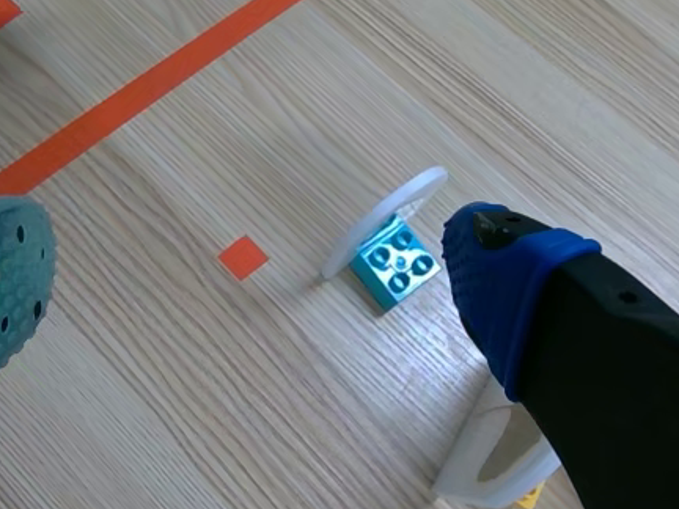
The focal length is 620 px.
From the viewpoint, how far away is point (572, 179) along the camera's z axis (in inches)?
15.00

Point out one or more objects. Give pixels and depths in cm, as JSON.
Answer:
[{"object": "blue brick card", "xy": [398, 247], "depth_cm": 31.8}]

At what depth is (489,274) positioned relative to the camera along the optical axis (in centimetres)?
11.3

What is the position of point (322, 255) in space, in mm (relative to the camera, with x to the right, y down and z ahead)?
(-9, 0, 338)

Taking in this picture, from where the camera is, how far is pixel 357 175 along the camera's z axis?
358mm

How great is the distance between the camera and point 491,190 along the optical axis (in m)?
0.369

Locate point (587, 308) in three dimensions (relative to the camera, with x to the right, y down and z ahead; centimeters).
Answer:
(3.6, 0.8, 9.1)

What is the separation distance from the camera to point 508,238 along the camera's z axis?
0.109 m

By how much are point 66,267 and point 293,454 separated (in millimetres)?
148

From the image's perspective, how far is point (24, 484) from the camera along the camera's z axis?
0.905 ft

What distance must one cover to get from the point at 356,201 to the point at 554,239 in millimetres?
252

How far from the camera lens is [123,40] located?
0.361 metres

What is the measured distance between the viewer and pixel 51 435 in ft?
0.932

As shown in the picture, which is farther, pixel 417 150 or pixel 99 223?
pixel 417 150

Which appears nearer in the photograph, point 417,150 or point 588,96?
point 417,150

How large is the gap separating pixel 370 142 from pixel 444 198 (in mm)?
55

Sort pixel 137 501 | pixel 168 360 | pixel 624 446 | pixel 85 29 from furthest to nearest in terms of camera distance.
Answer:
pixel 85 29 > pixel 168 360 > pixel 137 501 > pixel 624 446

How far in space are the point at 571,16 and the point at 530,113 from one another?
0.094 m
